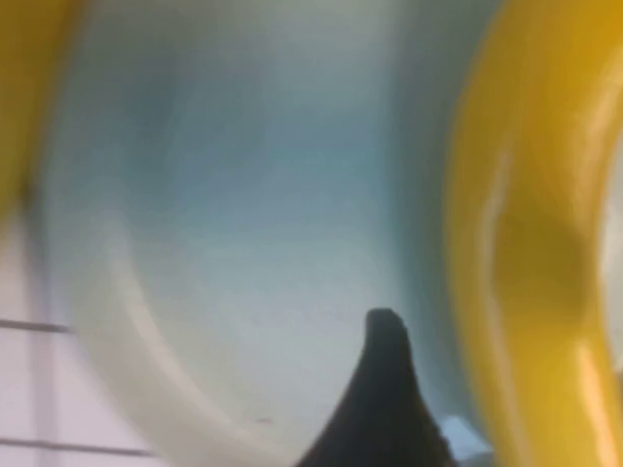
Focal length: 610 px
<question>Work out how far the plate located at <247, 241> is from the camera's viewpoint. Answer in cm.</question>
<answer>Maybe 17.1 centimeters.</answer>
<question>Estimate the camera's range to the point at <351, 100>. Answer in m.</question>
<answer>I'd say 0.162 meters.</answer>
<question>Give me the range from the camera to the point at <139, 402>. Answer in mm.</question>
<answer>That's 187 millimeters.</answer>
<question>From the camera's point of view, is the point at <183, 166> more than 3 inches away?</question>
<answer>Yes.</answer>
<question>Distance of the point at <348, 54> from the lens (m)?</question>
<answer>The depth is 0.158 meters.</answer>
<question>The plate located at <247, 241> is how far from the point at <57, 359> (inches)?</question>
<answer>Looks like 2.6 inches.</answer>
